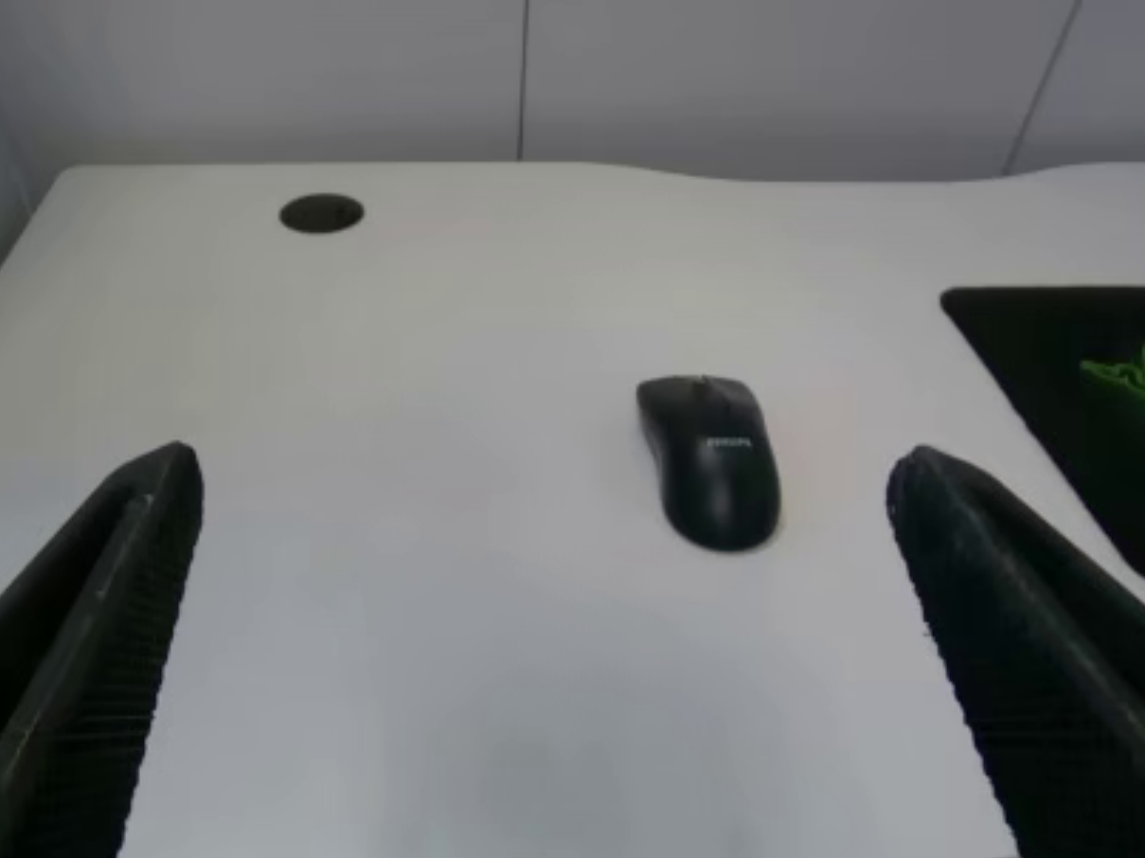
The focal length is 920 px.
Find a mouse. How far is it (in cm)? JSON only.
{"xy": [703, 416], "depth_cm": 43.4}
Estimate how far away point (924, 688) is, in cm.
36.6
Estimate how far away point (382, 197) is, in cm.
66.7
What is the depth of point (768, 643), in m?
0.381
